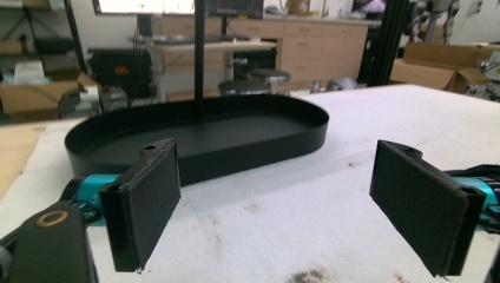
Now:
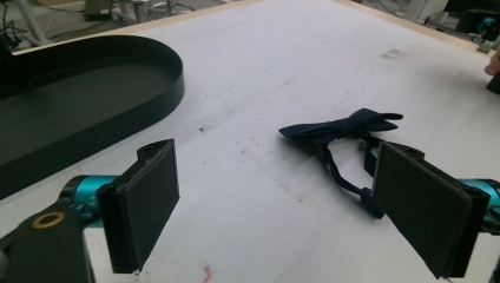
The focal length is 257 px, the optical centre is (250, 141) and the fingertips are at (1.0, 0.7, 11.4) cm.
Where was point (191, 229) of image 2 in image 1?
[367, 238]
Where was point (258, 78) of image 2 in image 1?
[393, 136]
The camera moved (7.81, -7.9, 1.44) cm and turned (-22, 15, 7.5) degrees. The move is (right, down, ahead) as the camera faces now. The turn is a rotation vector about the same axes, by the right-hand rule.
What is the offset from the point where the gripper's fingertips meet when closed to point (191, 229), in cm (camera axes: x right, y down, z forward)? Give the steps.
Same point in image 1: (367, 238)
Lens distortion: small
With the camera's turn undone = (367, 238) rotated by (22, -15, -7.5) degrees = (292, 122)
Parallax in y = 122 - 229 = -107 px
Pixels from centre = 122 - 141 = -19 px
Depth = (focal length * move down - pixels from centre * move ahead) / parallax = (257 * (-7.9) - (-19) * 1.44) / (-107) = (-2030.3 - (-27.36)) / (-107) = -2002.94 / (-107) = 18.7 cm
Right of the camera = (x - centre x) * depth / focal length = (191 - 250) * 18.7 / 257 = -4.3 cm
Down from the camera = (y - centre y) * depth / focal length = (229 - 141) * 18.7 / 257 = 6.4 cm
Offset = (right, down, depth) - fingertips = (-4.3, 6.4, 18.7) - (1.0, 0.7, 11.4) = (-5.3, 5.7, 7.3) cm
Is that point where the fingertips would close? no
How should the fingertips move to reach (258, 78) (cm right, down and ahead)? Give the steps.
Same point in image 1: (393, 136)
Lens distortion: small
With the camera's turn undone = (393, 136) rotated by (22, -15, -7.5) degrees = (315, 22)
Parallax in x = 315 - 258 = 57 px
Pixels from centre = 315 - 250 = 65 px
Depth = (focal length * move right - pixels from centre * move ahead) / parallax = (257 * 7.81 - 65 * 1.44) / 57 = (2007.17 - 93.6) / 57 = 1913.57 / 57 = 33.6 cm
Right of the camera = (x - centre x) * depth / focal length = (258 - 250) * 33.6 / 257 = 1.0 cm
Down from the camera = (y - centre y) * depth / focal length = (78 - 141) * 33.6 / 257 = -8.2 cm
Offset = (right, down, depth) - fingertips = (1.0, -8.2, 33.6) - (1.0, 0.7, 11.4) = (0.0, -8.9, 22.2) cm
Is that point where the fingertips would close? no
